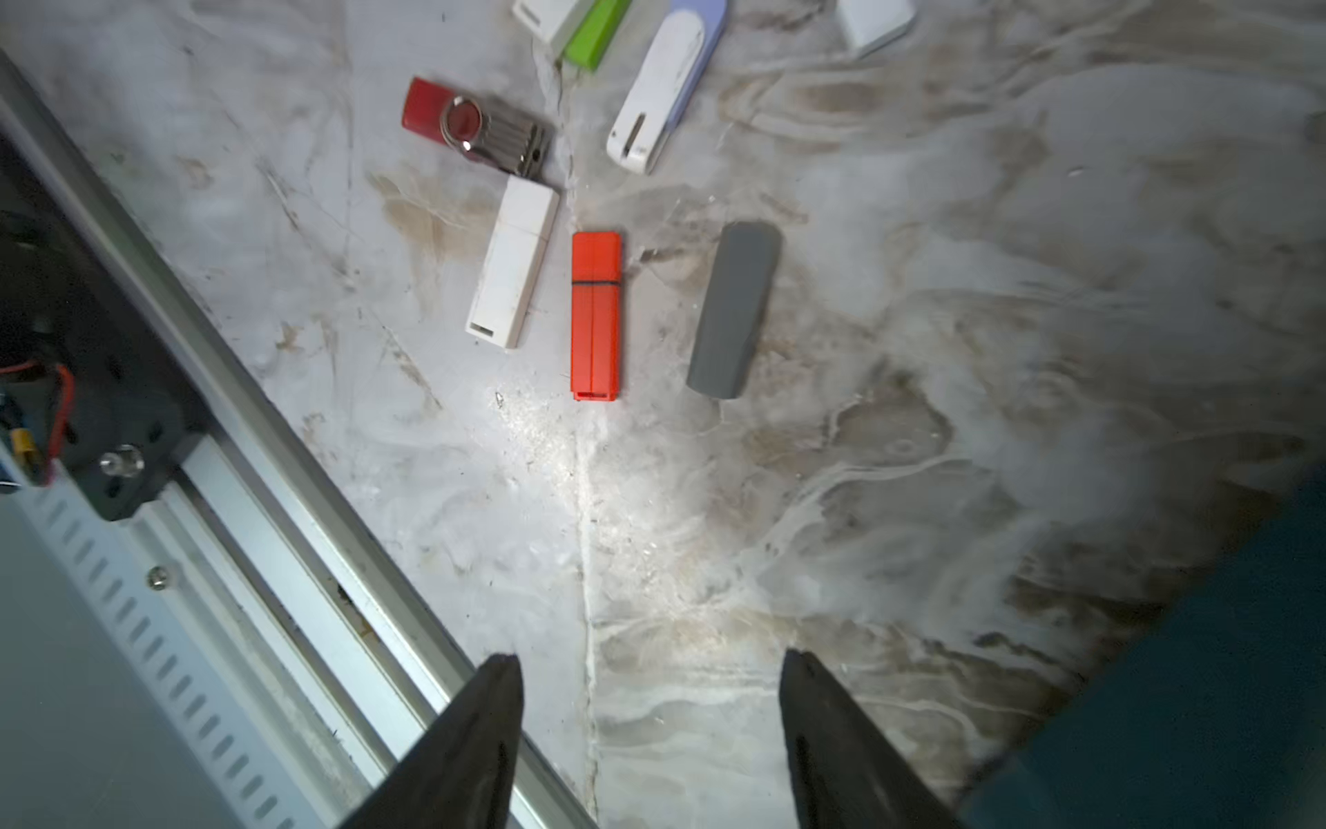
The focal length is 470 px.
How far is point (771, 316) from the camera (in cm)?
15.9
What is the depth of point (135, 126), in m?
0.20
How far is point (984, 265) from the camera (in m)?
0.15
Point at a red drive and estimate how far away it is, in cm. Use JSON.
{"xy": [596, 249], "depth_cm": 16.1}
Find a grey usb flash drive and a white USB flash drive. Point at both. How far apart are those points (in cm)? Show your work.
Grey usb flash drive: at (753, 240), depth ≈ 15.4 cm
White USB flash drive: at (527, 211), depth ≈ 16.5 cm
Offset in the image plane ≈ 7.9 cm
Depth offset = 16.5 - 15.4 = 1.1 cm
Straight-line distance = sqrt(offset in the image plane^2 + depth offset^2) = sqrt(7.9^2 + 1.1^2) = 8.0 cm
